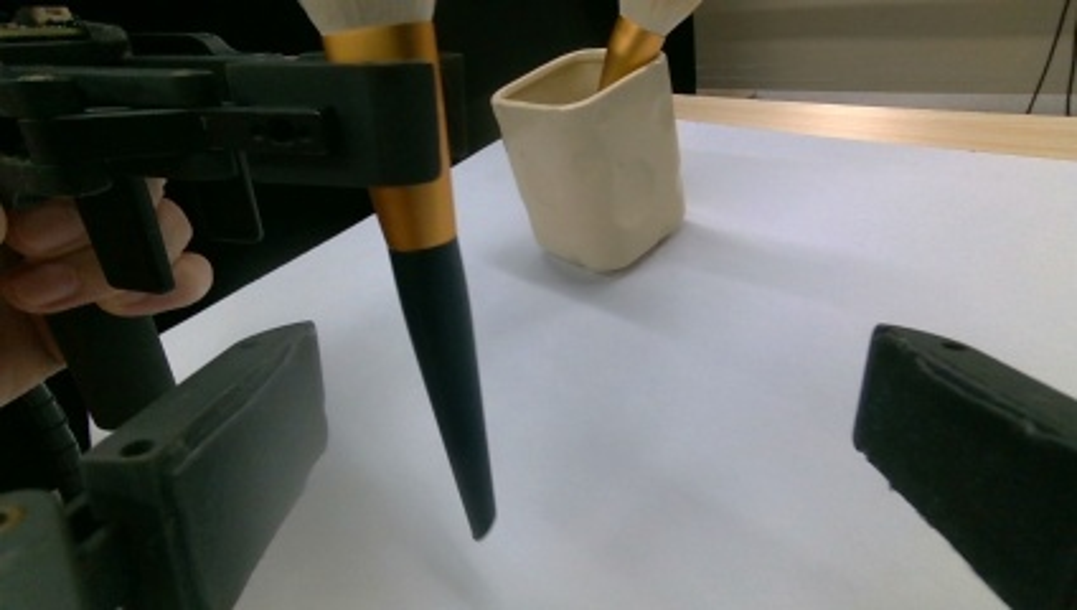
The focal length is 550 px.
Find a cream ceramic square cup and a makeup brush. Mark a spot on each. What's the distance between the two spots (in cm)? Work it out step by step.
Cream ceramic square cup: at (593, 148), depth: about 28.3 cm
Makeup brush: at (374, 31), depth: about 10.0 cm
Offset in the image plane: about 6.5 cm
Depth offset = 28.3 - 10.0 = 18.3 cm
Total distance = sqrt(offset in the image plane^2 + depth offset^2) = sqrt(6.5^2 + 18.3^2) = 19.4 cm
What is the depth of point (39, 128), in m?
0.090
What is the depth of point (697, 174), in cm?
40.5
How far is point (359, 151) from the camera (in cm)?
10.2
